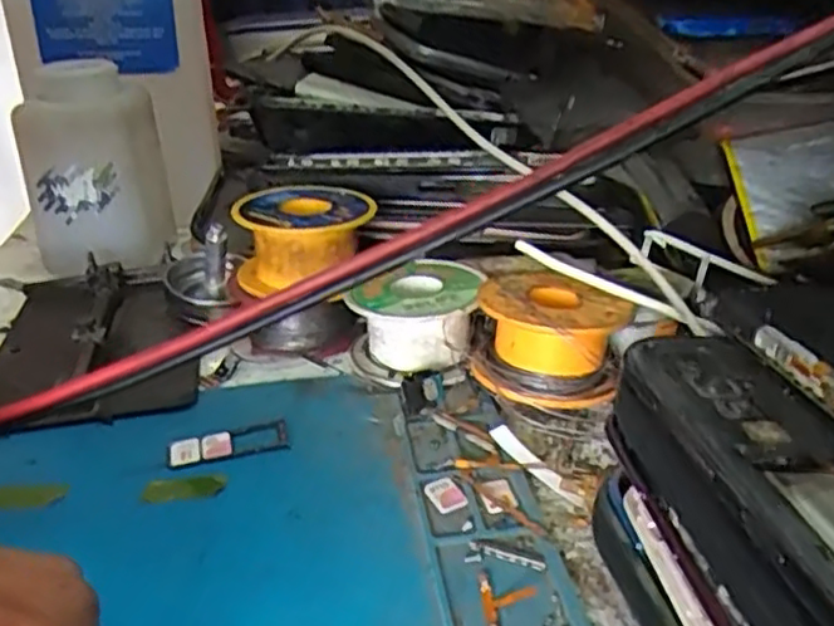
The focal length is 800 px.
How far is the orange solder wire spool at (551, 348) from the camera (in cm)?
27.9
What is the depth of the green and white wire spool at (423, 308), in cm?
30.1
